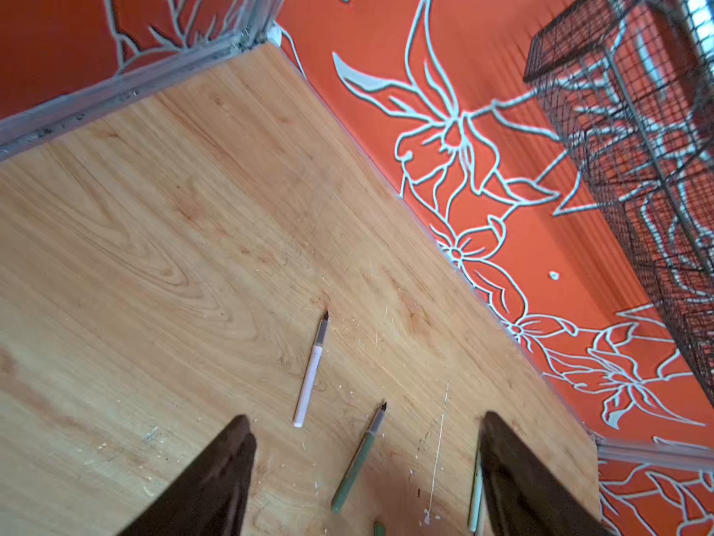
(1) Is the gap between the camera and the pink pen at 311,372 smaller than 53cm? Yes or no?
Solution: yes
(2) Is the gap between the camera and the point at 41,510 smaller than 9cm? Yes or no?
Solution: no
(3) Is the gap between the camera and the point at 382,56 smaller than 60cm? Yes or no?
Solution: yes
(4) Is the gap between the camera and the point at 91,156 smaller than 62cm? Yes or no?
Solution: yes
(5) Is the gap between the camera and the point at 351,396 smaller than 50cm? Yes or no?
Solution: yes
(6) Is the gap between the camera and the point at 416,203 smaller than 29cm? Yes or no?
Solution: no
(7) The point at 593,473 is how far from the camera?
Solution: 72.2cm
(8) So how far away from us is the point at 304,307 in this picture?
Solution: 37.2cm
